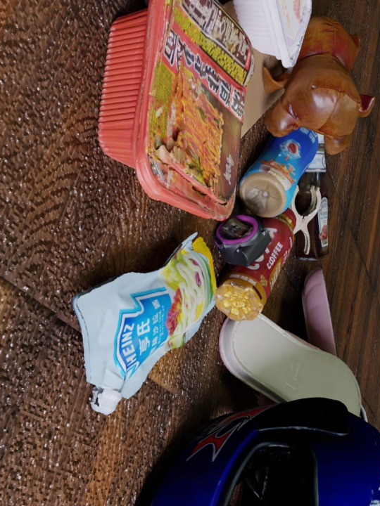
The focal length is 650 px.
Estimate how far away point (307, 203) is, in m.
0.962
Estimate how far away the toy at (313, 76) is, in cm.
81.7
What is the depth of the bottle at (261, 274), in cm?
77.5
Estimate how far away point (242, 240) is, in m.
0.696
